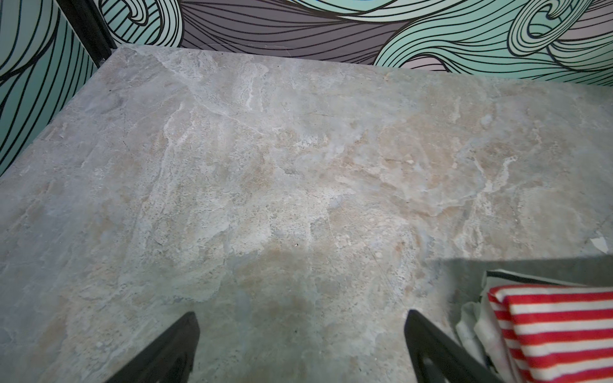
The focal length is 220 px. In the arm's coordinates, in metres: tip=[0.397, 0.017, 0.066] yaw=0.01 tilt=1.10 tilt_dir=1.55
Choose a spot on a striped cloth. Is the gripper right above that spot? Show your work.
Striped cloth: at (554, 321)
Going straight down, the gripper lands at: (293, 336)
Gap right in the image ≈ 0.146 m
Gap up in the image ≈ 0.004 m
Image right, in the arm's axes = (cos(yaw), sin(yaw)) = (cos(0.01), sin(0.01)) = (1.000, 0.010)
Image up, in the arm's axes = (-sin(yaw), cos(yaw)) = (-0.010, 1.000)
Move = gap right × image right + gap up × image up = 0.146 × (1.000, 0.010) + 0.004 × (-0.010, 1.000) = (0.146, 0.005) m
New position = tip + move = (0.397, 0.017) + (0.146, 0.005) = (0.543, 0.022) m
Length of the move = √(0.146² + 0.005²) = 0.146 m
Lined up (within 0.02 m)? 0.146 ≥ 0.02, so no
